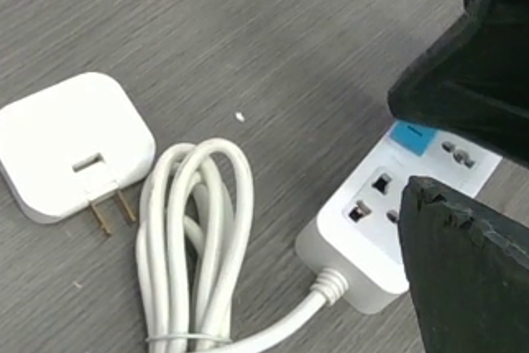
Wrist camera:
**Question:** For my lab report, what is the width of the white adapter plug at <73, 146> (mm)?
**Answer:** 66 mm

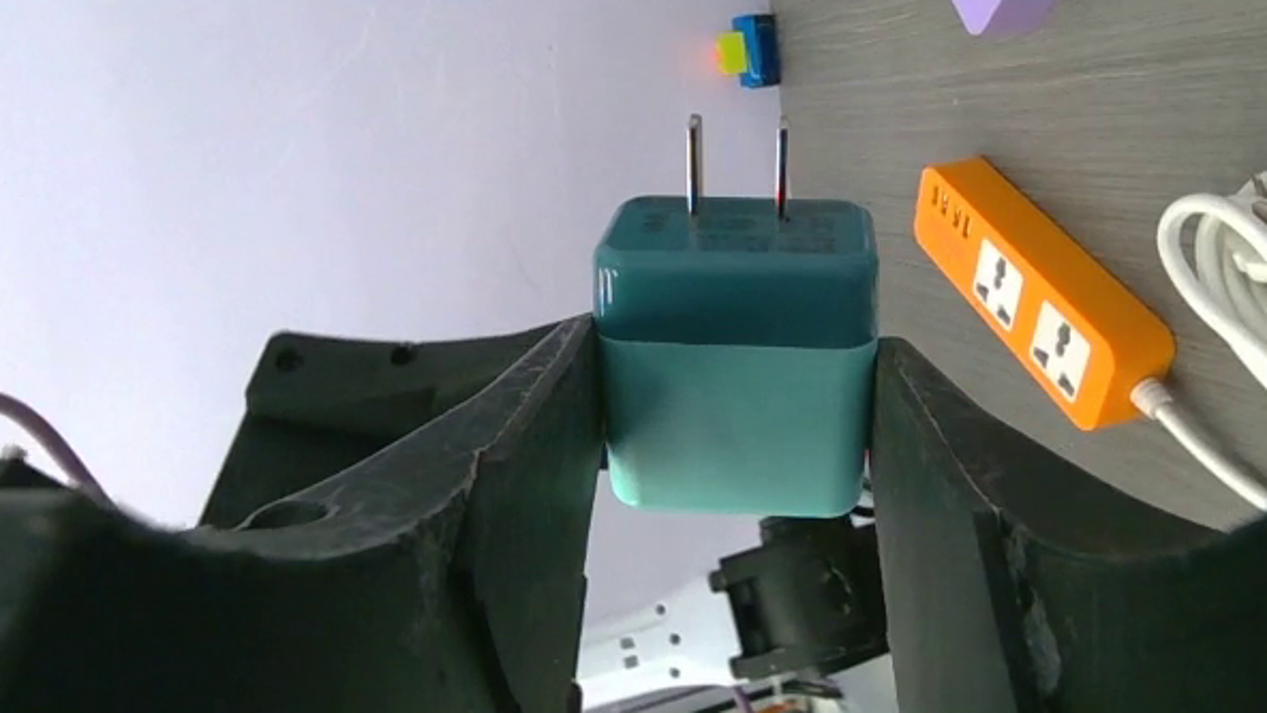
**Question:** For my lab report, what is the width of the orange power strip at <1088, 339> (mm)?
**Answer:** 57 mm

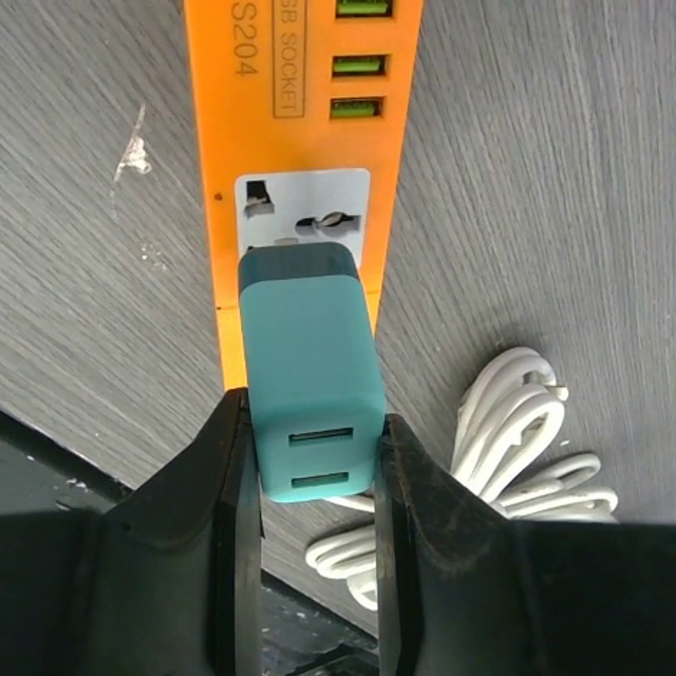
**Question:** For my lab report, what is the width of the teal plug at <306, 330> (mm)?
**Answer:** 25 mm

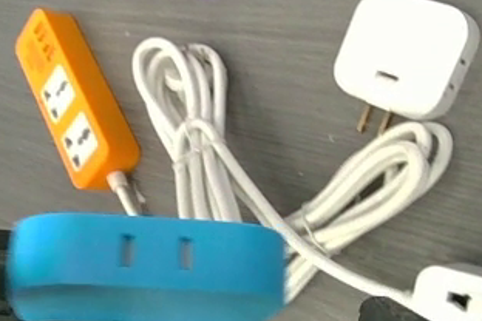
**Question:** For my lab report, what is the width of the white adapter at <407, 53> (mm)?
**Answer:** 67 mm

